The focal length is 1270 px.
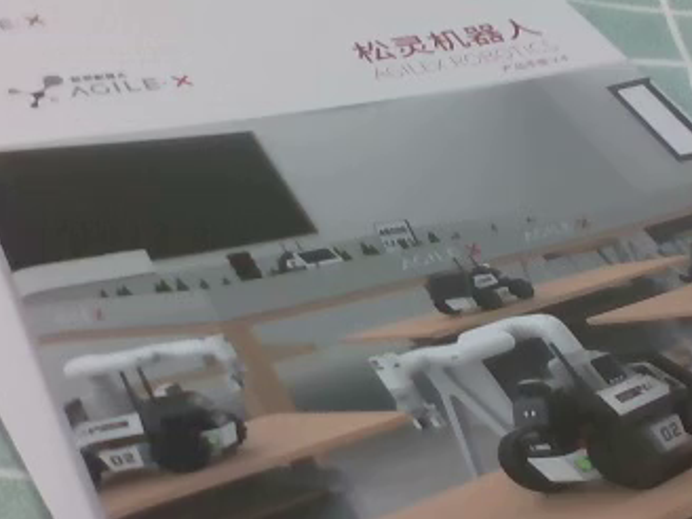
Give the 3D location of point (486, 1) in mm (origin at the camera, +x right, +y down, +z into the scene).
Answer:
(50, -91, 463)

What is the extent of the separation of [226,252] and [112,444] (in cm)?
7.4

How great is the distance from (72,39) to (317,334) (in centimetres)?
15.7

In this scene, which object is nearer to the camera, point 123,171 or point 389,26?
point 123,171

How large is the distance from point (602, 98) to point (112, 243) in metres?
0.171

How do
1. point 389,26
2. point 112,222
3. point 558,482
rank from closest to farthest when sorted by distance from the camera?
point 558,482
point 112,222
point 389,26

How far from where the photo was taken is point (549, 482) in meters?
0.282

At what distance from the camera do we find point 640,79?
0.428 m

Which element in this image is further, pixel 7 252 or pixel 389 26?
pixel 389 26

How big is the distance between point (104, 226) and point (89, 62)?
85 millimetres

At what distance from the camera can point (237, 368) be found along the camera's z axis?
302 mm

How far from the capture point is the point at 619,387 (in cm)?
30.9

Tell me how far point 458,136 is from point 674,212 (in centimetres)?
6.8

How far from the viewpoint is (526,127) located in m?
0.398

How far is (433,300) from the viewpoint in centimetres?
32.8

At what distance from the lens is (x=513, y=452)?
28.8 cm

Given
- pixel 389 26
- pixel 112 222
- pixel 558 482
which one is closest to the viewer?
pixel 558 482

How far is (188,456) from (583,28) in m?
0.244

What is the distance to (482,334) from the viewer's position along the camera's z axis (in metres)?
0.320

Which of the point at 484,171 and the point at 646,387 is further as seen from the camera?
the point at 484,171

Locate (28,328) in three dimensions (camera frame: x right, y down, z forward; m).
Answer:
(-0.076, 0.016, 0.306)

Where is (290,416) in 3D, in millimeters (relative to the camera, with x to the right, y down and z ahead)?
(-13, 36, 291)

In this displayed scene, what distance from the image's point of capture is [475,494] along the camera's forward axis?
0.908ft
